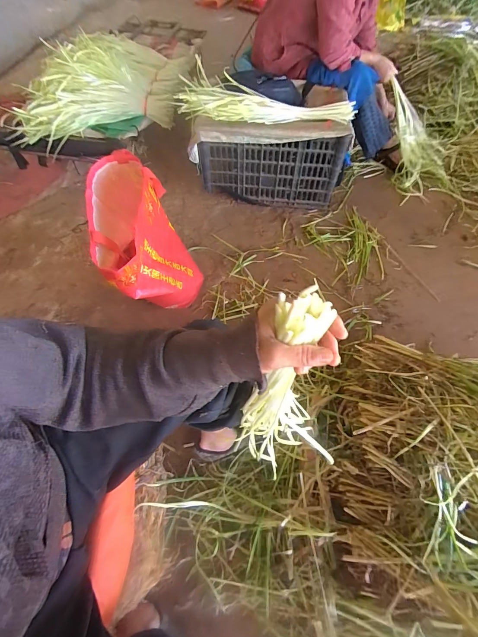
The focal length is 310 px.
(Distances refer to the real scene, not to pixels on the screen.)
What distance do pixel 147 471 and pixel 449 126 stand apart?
1949 mm

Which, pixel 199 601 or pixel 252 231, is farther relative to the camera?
pixel 252 231

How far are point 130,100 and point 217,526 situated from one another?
1420 mm

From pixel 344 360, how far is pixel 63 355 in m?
0.764

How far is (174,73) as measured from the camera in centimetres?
120.4

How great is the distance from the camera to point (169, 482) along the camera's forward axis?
0.718 metres

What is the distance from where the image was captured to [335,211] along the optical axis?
1.243 meters

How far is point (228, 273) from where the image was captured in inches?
42.56

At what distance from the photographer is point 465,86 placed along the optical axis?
1499 millimetres

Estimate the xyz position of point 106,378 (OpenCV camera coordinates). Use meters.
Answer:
(-0.150, 0.068, 0.358)

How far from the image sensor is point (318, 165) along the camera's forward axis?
43.24 inches

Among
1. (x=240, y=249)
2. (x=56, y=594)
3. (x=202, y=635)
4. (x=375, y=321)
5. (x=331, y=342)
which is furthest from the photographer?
(x=240, y=249)

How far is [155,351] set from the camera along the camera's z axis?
34.1cm

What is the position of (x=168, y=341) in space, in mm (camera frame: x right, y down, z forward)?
(-78, 26, 349)

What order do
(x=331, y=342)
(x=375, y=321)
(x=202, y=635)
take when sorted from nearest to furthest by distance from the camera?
1. (x=331, y=342)
2. (x=202, y=635)
3. (x=375, y=321)

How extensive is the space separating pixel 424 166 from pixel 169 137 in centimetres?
108.9

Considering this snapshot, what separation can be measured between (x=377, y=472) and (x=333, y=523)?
14.7 centimetres

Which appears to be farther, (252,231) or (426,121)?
(426,121)

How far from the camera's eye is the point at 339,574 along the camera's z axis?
24.69 inches

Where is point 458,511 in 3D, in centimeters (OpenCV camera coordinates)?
(39.4, 34.6, 56.4)

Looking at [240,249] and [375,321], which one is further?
[240,249]

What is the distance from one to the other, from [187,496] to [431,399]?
0.573m

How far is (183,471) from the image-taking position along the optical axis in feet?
2.497
